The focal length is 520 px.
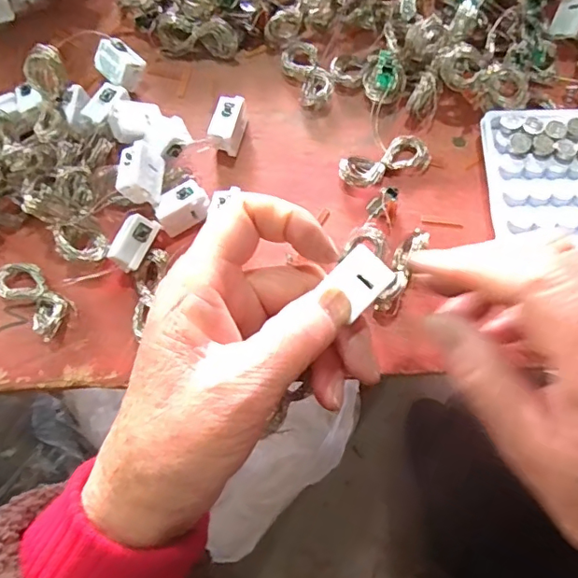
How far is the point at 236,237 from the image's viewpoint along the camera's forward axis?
199 millimetres

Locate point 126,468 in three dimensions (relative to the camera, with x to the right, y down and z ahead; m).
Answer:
(-0.052, 0.058, 0.174)

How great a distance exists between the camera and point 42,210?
0.854 feet

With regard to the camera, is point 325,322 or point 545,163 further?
point 545,163

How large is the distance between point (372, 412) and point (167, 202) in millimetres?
563

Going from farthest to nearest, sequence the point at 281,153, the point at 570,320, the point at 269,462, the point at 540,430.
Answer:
the point at 269,462 → the point at 281,153 → the point at 540,430 → the point at 570,320

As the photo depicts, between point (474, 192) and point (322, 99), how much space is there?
0.330 ft

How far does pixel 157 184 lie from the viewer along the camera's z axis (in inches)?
10.52

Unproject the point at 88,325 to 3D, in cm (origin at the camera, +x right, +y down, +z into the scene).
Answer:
(-10.0, 1.8, 26.9)

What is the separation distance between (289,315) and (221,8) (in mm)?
213

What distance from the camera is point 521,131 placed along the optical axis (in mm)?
269

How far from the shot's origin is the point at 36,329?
26.1cm

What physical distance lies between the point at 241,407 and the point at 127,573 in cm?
8.1

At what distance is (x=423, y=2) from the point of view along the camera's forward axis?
0.291 m

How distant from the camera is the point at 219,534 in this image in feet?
1.802

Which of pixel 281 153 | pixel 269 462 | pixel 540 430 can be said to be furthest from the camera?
pixel 269 462

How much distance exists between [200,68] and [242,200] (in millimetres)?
154

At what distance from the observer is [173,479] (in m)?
0.170

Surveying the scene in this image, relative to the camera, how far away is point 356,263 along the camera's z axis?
0.202m

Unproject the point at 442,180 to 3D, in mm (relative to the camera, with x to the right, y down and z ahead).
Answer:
(84, -60, 283)

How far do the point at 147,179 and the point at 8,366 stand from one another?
0.371 ft

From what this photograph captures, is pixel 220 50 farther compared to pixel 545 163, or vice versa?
pixel 220 50

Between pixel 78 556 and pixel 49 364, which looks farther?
pixel 49 364
